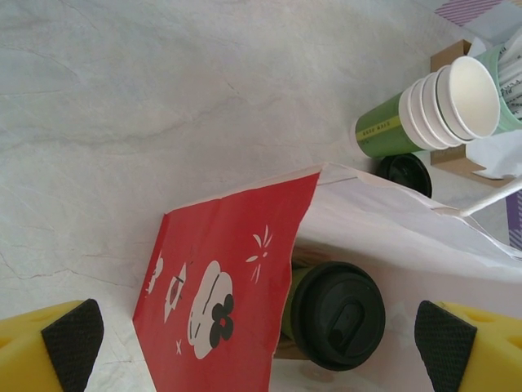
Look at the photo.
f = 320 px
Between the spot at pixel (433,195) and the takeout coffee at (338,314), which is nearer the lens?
The takeout coffee at (338,314)
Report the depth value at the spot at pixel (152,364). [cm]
19cm
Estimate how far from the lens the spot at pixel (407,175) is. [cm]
47cm
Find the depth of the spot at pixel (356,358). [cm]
25cm
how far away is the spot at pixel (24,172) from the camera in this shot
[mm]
277mm
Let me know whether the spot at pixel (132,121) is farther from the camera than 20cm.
Yes
